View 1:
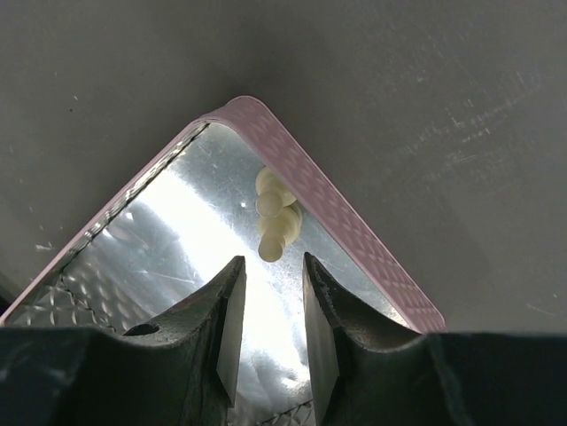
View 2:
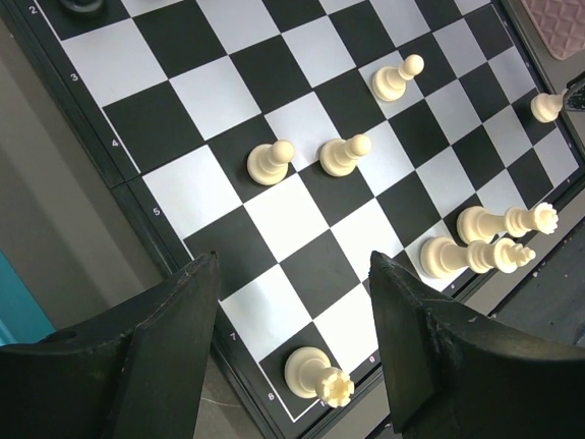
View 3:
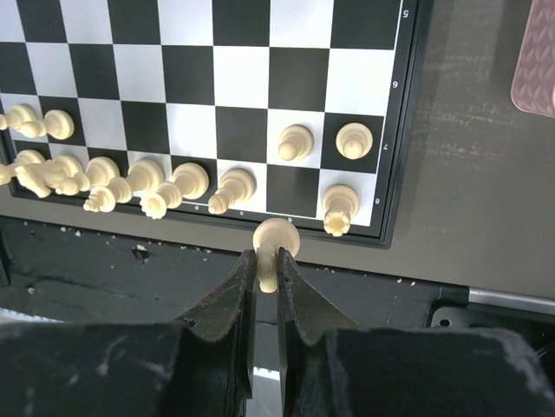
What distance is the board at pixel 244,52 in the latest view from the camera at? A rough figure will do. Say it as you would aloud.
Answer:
twenty centimetres
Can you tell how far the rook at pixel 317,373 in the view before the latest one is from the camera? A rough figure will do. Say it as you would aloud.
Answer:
eighteen centimetres
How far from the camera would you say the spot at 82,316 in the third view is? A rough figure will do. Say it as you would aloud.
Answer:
thirty-five centimetres
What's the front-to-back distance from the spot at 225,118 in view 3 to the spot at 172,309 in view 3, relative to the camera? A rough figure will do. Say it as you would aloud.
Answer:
ten centimetres
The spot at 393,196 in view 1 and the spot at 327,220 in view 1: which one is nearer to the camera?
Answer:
the spot at 327,220 in view 1
